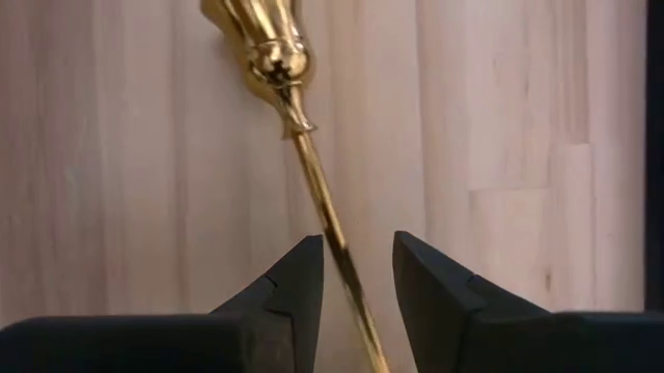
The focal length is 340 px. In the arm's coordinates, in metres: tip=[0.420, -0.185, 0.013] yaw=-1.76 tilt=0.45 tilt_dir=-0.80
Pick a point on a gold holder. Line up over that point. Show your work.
Gold holder: pixel (256, 22)
Where the gripper would land: (341, 236)
Gap right in the picture ≈ -0.034 m
Gap up in the picture ≈ 0.062 m
Picture right, in the arm's axes = (cos(yaw), sin(yaw)) = (cos(-1.76), sin(-1.76)) = (-0.188, -0.982)
Picture up, in the arm's axes = (-sin(yaw), cos(yaw)) = (0.982, -0.188)
Move = gap right * picture right + gap up * picture up = -0.034 * (-0.188, -0.982) + 0.062 * (0.982, -0.188) = (0.067, 0.022) m
Goal = tip + move = (0.420, -0.185) + (0.067, 0.022) = (0.487, -0.163) m
Distance to move = sqrt(0.067^2 + 0.022^2) = 0.071 m
Lined up already (within 0.02 m)? 0.071 >= 0.02, so no
